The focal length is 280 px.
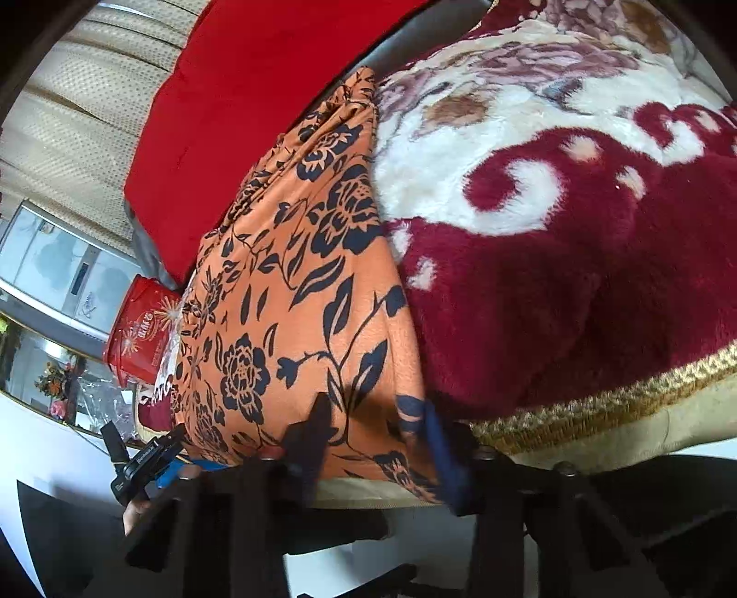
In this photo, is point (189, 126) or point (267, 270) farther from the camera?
point (189, 126)

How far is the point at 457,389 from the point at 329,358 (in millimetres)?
63

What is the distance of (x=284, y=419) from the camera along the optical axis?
0.523 ft

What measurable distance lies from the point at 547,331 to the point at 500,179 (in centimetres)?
7.0

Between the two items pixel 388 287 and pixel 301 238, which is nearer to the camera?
pixel 388 287

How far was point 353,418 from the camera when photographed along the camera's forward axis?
0.415 feet

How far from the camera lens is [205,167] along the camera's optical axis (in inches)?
21.25

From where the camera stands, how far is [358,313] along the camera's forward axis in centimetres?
13.0

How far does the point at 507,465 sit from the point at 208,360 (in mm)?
266

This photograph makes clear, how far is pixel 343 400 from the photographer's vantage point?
5.08 inches

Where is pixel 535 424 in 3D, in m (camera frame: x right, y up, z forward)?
(0.069, -0.044, 0.100)

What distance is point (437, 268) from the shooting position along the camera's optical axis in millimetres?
120

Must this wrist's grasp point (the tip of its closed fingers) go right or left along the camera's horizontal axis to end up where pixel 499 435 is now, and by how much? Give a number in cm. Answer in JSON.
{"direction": "right", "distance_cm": 5.4}

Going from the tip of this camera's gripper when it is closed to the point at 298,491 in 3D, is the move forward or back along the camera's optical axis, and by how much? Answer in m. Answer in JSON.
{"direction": "back", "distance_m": 0.061}

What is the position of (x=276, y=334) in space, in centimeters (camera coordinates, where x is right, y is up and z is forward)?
(-6.1, -0.8, 17.3)

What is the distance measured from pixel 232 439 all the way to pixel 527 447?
8.79 inches

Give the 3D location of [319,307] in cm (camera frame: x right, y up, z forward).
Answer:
(-2.8, 0.7, 14.9)

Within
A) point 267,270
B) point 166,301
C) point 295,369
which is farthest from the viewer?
point 166,301

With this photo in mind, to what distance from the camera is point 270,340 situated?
177mm

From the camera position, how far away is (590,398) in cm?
8.4

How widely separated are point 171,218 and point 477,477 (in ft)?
3.24

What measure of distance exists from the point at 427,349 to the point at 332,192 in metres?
0.12

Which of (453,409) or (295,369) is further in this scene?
(295,369)

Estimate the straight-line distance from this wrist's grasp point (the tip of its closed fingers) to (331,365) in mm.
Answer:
26

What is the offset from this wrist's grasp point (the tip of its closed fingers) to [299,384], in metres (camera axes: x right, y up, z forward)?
(-0.042, 0.002, 0.021)

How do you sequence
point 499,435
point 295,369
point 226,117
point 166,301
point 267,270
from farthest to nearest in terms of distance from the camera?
point 166,301 → point 226,117 → point 267,270 → point 295,369 → point 499,435

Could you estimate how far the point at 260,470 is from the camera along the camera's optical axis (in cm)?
6.9
